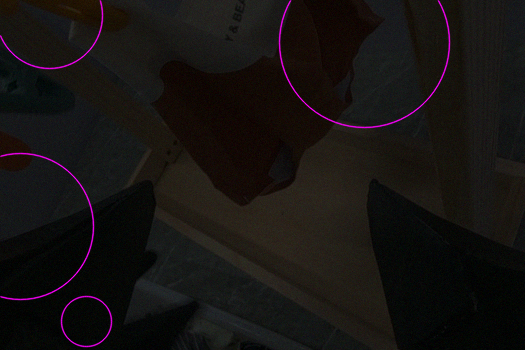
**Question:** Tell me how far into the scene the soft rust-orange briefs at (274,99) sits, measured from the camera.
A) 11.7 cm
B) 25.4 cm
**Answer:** B

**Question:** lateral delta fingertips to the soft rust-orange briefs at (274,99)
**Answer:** right by 0.6 cm

